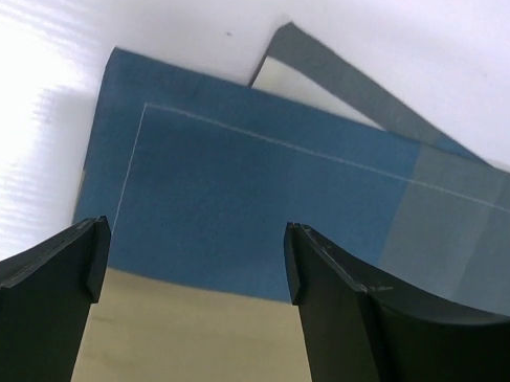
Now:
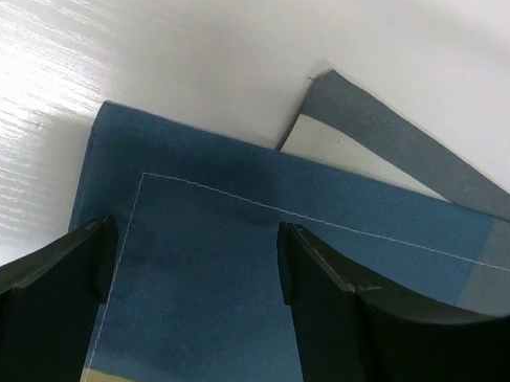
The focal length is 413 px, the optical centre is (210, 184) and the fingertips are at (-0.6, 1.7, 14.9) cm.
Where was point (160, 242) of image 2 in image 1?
[159, 160]
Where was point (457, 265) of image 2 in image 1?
[394, 183]
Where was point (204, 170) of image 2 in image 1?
[193, 101]
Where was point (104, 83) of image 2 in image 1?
[101, 52]
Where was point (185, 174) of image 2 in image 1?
[178, 104]
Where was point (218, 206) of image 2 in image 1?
[203, 132]
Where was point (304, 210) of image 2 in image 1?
[271, 135]
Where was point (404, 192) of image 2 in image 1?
[351, 122]
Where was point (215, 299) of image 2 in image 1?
[203, 207]
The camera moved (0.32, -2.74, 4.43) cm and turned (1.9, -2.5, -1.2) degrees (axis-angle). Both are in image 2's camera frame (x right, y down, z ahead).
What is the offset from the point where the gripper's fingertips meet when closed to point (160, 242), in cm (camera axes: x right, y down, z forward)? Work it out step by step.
In image 1: (159, 160)
Lens distortion: small
Corrected for the turn = (159, 160) rotated by (-1.9, 2.5, 1.2) degrees = (178, 173)
Disparity in y = 173 - 242 = -69 px
Pixels from centre = 173 - 184 = -11 px
Depth = (focal length × move down - pixels from centre × move ahead) / disparity = (413 × (-2.74) - (-11) × 4.43) / (-69) = (-1131.62 - (-48.73)) / (-69) = -1082.89 / (-69) = 15.7 cm
Right of the camera = (x - centre x) × depth / focal length = (160 - 210) × 15.7 / 413 = -1.9 cm
Down from the camera = (y - centre y) × depth / focal length = (242 - 184) × 15.7 / 413 = 2.2 cm
Offset = (right, down, depth) - fingertips = (-1.9, 2.2, 15.7) - (-0.6, 1.7, 14.9) = (-1.3, 0.5, 0.8) cm
Would the fingertips close on that exact spot? yes
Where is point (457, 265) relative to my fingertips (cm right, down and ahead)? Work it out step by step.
In image 1: (394, 183)
Lens distortion: small
Corrected for the turn = (394, 183) rotated by (-1.9, 2.5, 1.2) degrees = (416, 201)
Disparity in y = 201 - 265 = -64 px
Pixels from centre = 201 - 184 = 17 px
Depth = (focal length × move down - pixels from centre × move ahead) / disparity = (413 × (-2.74) - 17 × 4.43) / (-64) = (-1131.62 - 75.31) / (-64) = -1206.93 / (-64) = 18.9 cm
Right of the camera = (x - centre x) × depth / focal length = (457 - 210) × 18.9 / 413 = 11.3 cm
Down from the camera = (y - centre y) × depth / focal length = (265 - 184) × 18.9 / 413 = 3.7 cm
Offset = (right, down, depth) - fingertips = (11.3, 3.7, 18.9) - (-0.6, 1.7, 14.9) = (11.9, 2.0, 4.0) cm
Would the fingertips close on that exact spot? no
